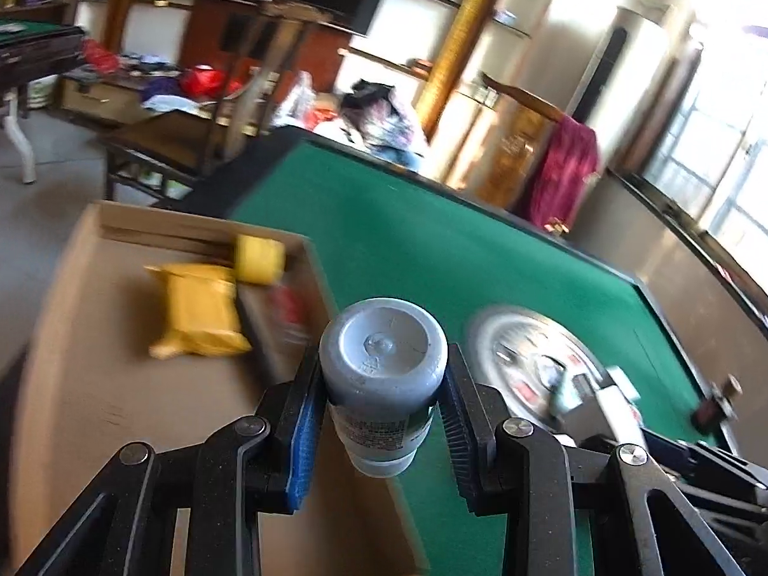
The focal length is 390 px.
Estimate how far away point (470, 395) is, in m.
0.091
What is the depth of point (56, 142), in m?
1.606
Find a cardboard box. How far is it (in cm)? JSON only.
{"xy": [130, 406], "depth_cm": 19.4}
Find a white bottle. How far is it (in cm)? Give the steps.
Pixel: (381, 374)
Edges: (322, 371), (435, 401)
Size in pixels = √((435 - 322)² + (401 - 371)²) = 117 px
True size ≈ 3.1 cm
Distance = focal length · true size / size in pixels = 390 · 3.1 / 117 = 10.3 cm
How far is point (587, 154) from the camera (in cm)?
122.1
